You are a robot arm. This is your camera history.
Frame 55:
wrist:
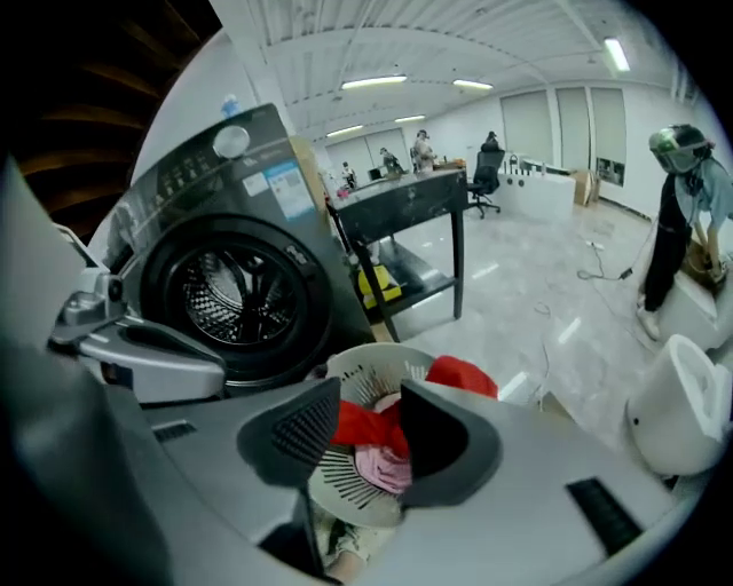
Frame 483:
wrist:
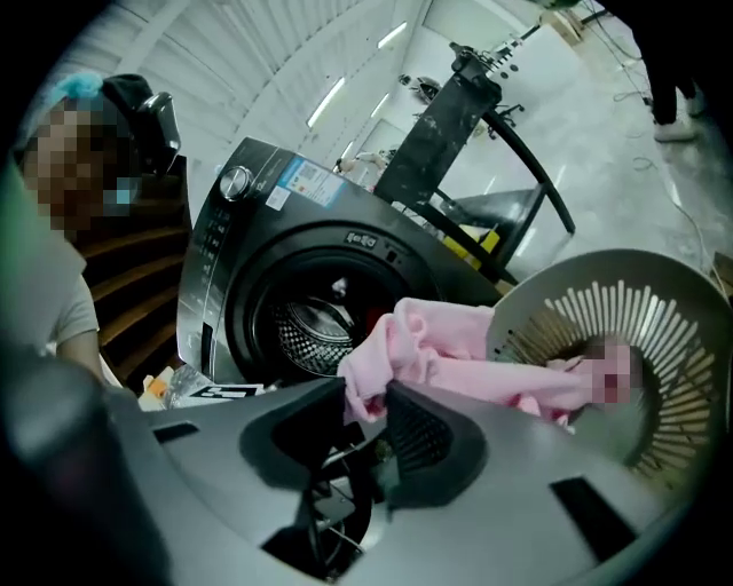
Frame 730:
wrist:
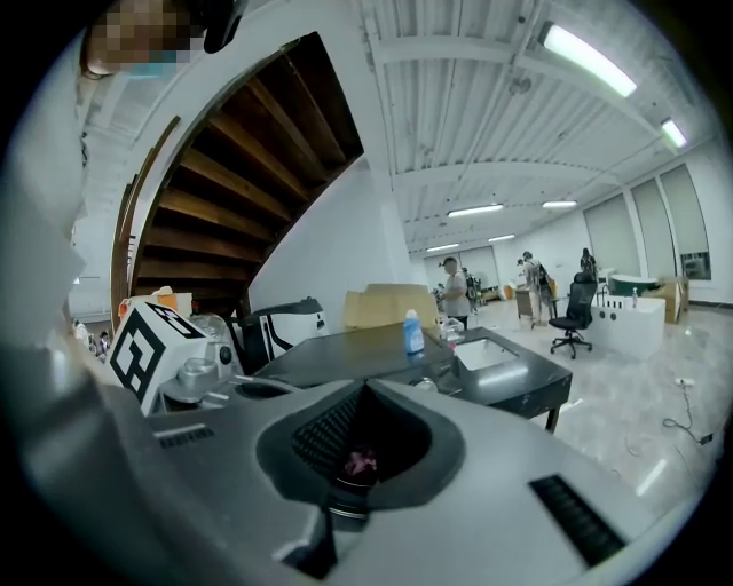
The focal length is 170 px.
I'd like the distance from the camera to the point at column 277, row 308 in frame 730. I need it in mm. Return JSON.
{"answer_mm": 1133}
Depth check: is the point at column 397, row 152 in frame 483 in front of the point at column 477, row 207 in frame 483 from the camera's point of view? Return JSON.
{"answer": true}
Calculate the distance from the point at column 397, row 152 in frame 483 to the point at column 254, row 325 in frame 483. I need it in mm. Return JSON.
{"answer_mm": 543}
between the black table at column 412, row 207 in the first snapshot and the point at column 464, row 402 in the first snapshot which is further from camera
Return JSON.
{"answer": "black table at column 412, row 207 in the first snapshot"}
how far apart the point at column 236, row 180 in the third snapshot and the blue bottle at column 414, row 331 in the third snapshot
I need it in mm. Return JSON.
{"answer_mm": 1396}
